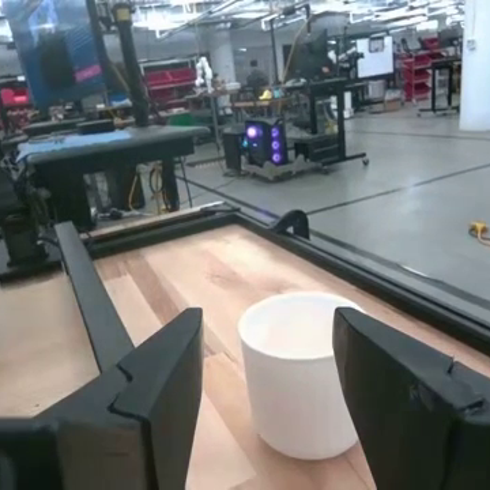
Q1. gripper-frame offset to the white mug, in cm? Answer in a sentence.
A1. Move the gripper 3.2 cm right, 11.0 cm down and 13.3 cm forward.

